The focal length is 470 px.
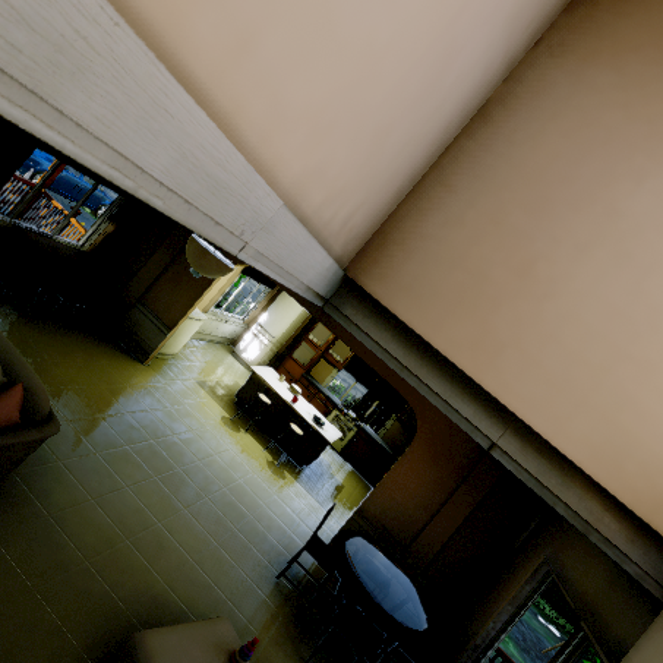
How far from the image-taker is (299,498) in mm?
7773

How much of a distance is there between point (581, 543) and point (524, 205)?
14.5ft

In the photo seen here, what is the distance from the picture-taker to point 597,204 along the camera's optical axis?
6.45 ft

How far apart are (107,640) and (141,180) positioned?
3.83 meters

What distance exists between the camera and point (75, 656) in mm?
3318

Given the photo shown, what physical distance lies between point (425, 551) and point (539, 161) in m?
5.94

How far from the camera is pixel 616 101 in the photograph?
6.51ft

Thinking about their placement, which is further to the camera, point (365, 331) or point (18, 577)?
point (18, 577)

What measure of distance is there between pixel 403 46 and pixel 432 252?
1.01 meters

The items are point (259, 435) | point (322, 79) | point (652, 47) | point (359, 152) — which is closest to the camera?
point (322, 79)

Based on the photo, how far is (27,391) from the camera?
3.70 meters

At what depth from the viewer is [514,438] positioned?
2044 millimetres

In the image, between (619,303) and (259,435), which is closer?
(619,303)

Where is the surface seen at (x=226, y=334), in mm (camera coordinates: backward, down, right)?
(-12121, 31, -2646)

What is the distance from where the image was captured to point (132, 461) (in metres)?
5.48

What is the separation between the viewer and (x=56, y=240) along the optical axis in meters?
7.25

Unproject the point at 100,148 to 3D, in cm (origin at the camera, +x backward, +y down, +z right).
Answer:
(-75, -29, -37)

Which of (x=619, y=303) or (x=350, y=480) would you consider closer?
(x=619, y=303)

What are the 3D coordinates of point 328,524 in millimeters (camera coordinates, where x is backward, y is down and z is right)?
(-7724, 3047, -23)

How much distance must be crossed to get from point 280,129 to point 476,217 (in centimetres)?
127

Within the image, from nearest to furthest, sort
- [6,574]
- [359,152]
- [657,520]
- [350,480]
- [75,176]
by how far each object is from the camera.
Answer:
[359,152], [657,520], [6,574], [350,480], [75,176]

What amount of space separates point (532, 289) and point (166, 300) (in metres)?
6.88

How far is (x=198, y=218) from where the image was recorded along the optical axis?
107 centimetres
